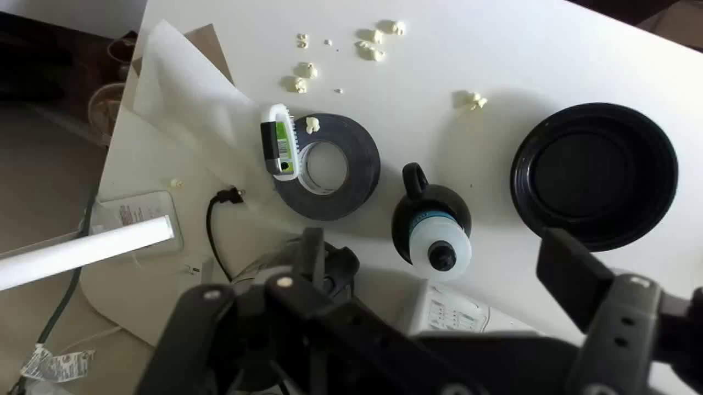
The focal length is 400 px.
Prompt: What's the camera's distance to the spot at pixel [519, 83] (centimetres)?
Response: About 53.0 cm

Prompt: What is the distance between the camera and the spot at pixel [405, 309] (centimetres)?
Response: About 61.6 cm

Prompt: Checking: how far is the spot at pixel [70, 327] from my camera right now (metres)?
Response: About 0.827 m

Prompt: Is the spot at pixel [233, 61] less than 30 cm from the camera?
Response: Nope

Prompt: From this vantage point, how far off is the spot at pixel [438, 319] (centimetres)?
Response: About 52.3 cm

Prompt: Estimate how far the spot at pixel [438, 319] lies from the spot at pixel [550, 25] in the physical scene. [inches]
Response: About 15.8 in

